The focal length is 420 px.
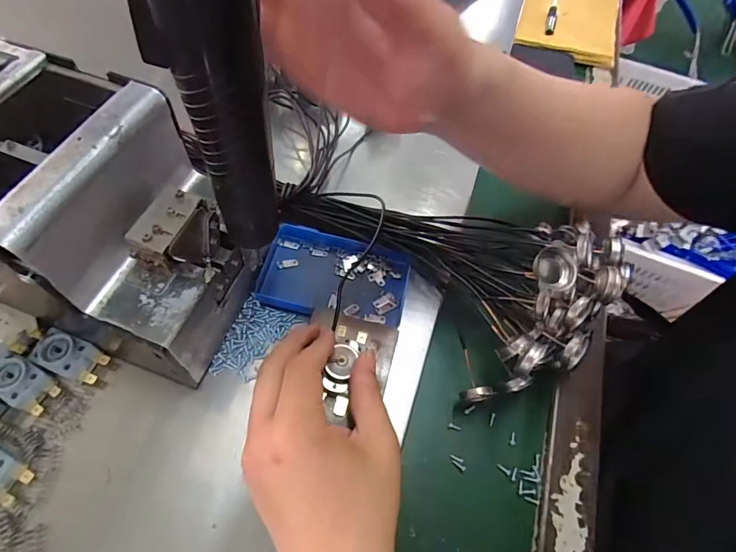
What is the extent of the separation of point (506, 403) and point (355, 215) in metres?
0.19

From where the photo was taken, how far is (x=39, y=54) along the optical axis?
0.793 feet

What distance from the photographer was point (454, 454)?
310 mm

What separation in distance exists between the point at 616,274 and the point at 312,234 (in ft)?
0.72

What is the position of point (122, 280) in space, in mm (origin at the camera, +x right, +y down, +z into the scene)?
(-149, 3, 244)

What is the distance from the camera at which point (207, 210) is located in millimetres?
253

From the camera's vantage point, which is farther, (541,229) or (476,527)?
(541,229)

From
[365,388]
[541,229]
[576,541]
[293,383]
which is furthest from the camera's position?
[541,229]

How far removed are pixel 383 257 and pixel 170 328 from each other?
0.593ft

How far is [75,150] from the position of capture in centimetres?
20.6

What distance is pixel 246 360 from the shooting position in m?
0.31

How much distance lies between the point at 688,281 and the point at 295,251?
108.5cm

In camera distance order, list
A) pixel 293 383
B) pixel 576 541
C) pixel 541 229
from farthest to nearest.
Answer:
pixel 541 229, pixel 576 541, pixel 293 383

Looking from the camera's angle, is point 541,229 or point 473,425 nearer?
point 473,425

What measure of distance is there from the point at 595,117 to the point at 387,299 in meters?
0.20

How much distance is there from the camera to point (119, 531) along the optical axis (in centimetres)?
26.2

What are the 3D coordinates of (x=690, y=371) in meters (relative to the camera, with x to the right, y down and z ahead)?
(0.210, 0.063, 0.291)

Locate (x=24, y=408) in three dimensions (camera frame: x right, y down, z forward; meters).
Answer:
(-0.231, 0.089, 0.266)

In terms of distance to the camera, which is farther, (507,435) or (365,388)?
(507,435)

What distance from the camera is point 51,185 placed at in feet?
0.64

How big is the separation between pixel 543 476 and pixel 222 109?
314 mm

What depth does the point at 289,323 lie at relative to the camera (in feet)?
1.06

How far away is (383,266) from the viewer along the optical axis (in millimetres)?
353
